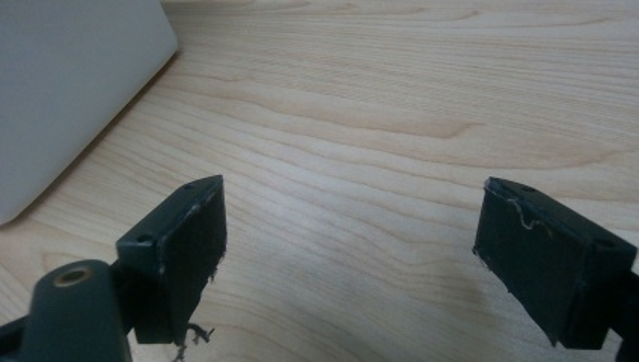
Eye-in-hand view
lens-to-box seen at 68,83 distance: 16.2 centimeters
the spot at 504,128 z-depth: 14.3 centimeters
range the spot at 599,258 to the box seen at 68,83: 21.3 centimeters
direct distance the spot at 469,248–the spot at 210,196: 8.8 centimeters
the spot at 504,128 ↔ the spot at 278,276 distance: 11.5 centimeters
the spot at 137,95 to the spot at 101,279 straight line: 17.9 centimeters
